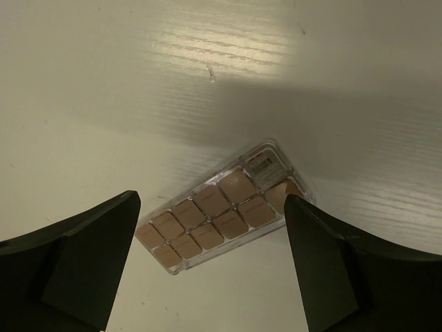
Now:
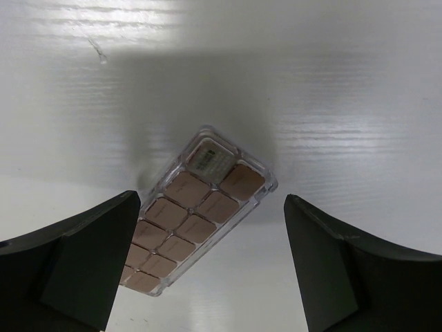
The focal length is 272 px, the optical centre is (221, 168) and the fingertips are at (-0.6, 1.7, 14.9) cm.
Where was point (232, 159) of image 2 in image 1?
[284, 173]
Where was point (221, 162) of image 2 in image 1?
[274, 172]
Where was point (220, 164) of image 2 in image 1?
[273, 173]
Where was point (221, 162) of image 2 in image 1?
[274, 172]
